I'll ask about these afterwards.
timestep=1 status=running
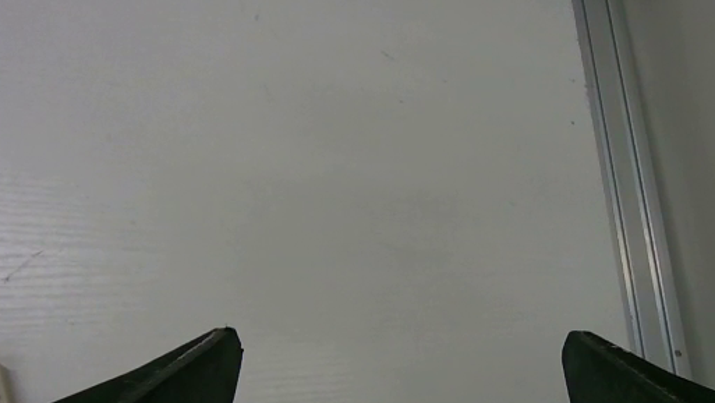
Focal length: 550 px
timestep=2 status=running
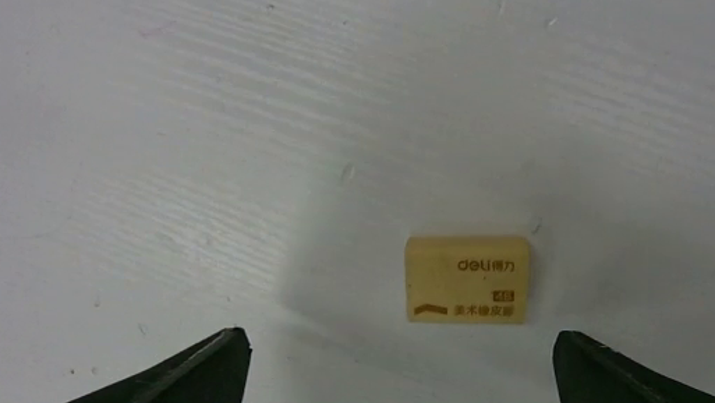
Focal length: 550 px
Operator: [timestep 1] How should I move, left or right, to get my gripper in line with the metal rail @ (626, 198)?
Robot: Right
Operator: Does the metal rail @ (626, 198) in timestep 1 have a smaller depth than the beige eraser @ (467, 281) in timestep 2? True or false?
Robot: False
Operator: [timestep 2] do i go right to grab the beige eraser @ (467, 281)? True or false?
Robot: True
